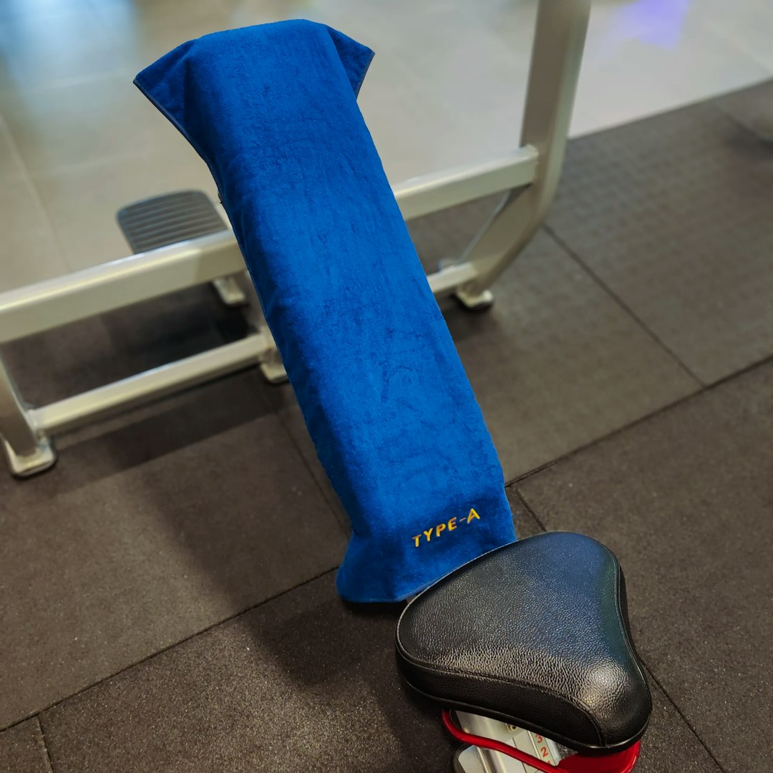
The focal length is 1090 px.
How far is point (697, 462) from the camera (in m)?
2.009
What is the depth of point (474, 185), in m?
1.848
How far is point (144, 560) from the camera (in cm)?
181.2
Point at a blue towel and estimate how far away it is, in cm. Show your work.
Location: (343, 299)
Edge pixels: (237, 30), (445, 572)
Size in pixels = sqrt((445 - 237)^2 + (572 - 30)^2) = 581 px
Real size: about 78.0 cm
Distance from the camera = focal length * real size / size in pixels = 1090 * 78.0 / 581 = 146.3 cm
